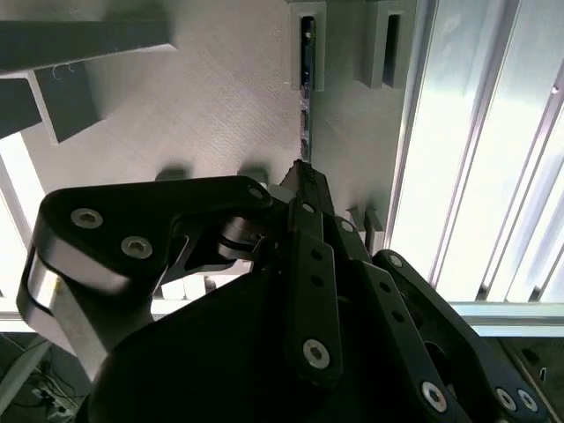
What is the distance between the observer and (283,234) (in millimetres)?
111

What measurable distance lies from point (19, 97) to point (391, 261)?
190 mm

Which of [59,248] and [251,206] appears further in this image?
[251,206]

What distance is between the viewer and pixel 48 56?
0.083 metres

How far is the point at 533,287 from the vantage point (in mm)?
250

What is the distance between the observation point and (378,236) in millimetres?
193

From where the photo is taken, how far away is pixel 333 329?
2.92 inches

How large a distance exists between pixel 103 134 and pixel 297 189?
4.64 inches

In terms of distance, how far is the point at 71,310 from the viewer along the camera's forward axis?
0.074 m

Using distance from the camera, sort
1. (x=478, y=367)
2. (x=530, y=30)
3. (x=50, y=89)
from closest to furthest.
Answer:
(x=478, y=367)
(x=50, y=89)
(x=530, y=30)

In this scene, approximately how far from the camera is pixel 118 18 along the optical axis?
0.163 m

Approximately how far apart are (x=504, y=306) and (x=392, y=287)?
21.3cm

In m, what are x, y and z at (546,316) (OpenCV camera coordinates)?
(0.204, 0.083, 0.264)

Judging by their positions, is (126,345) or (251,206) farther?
(251,206)

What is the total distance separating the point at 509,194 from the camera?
0.213m

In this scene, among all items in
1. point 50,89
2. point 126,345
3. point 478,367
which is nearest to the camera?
point 126,345

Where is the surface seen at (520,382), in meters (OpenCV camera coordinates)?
(0.061, 0.044, 0.088)

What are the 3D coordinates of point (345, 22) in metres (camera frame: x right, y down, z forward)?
(0.030, -0.088, 0.164)

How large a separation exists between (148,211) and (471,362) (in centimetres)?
9.1

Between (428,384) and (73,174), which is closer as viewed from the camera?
(428,384)

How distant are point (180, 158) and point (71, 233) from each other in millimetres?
129

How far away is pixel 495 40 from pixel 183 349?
19.8 centimetres

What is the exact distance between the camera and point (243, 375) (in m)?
0.064
